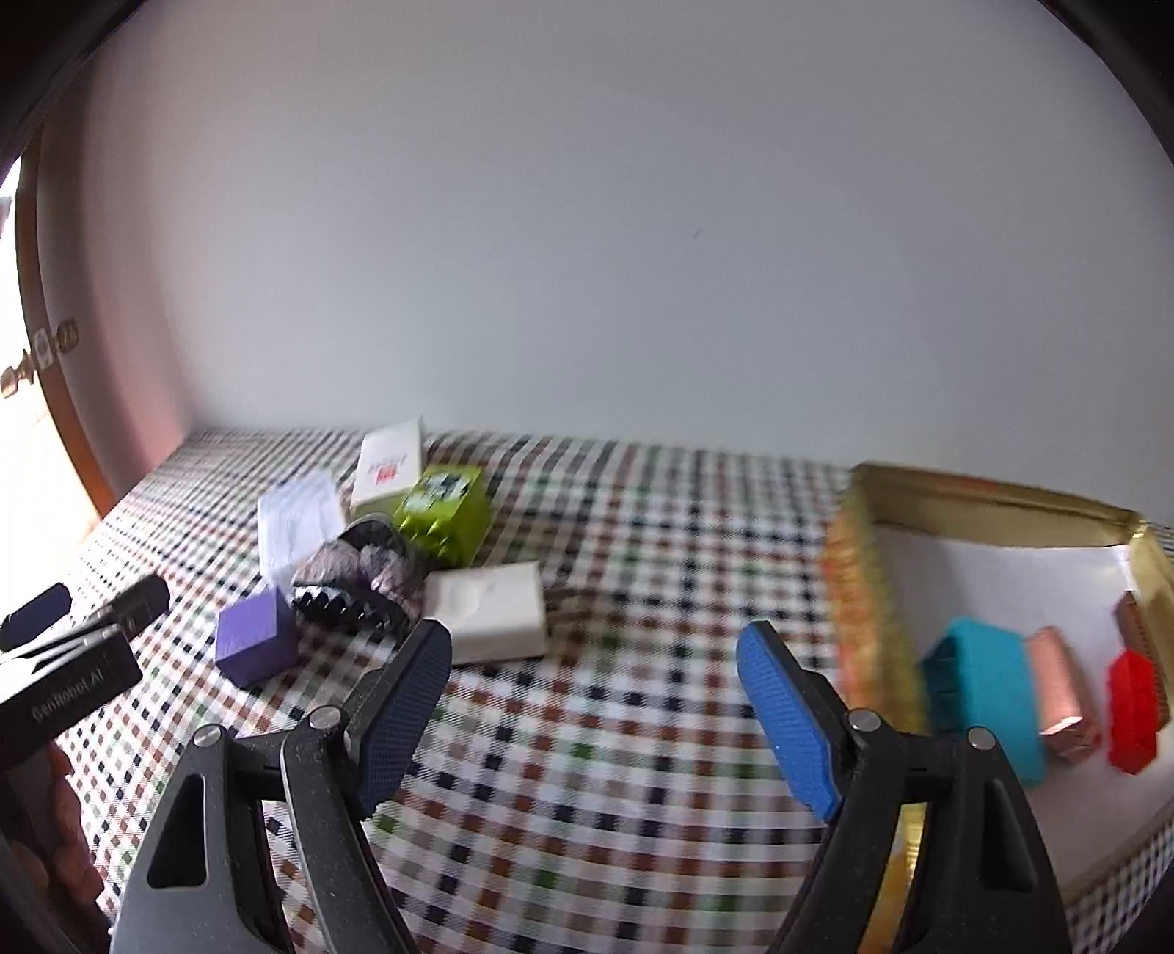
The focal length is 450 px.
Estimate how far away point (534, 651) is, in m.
0.168
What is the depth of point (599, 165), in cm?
18.8
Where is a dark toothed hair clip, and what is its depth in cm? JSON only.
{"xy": [351, 581], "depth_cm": 16.7}
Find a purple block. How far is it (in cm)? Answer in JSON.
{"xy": [255, 643], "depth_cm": 14.7}
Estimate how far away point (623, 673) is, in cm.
16.5
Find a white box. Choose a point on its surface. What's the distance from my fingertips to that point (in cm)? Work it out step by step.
Where the fingertips would meet: pixel (593, 629), depth: about 12.9 cm
White box: pixel (492, 612), depth: about 16.4 cm
Ahead = object depth - fingertip depth = 16.4 - 12.9 = 3.5 cm
Right of the fingertips: about -3.8 cm
Down from the fingertips: about 0.4 cm
Distance = sqrt(ahead^2 + right^2 + down^2) = sqrt(3.5^2 + (-3.8)^2 + 0.4^2) = 5.2 cm
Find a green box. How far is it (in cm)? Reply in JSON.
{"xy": [441, 512], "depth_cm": 19.7}
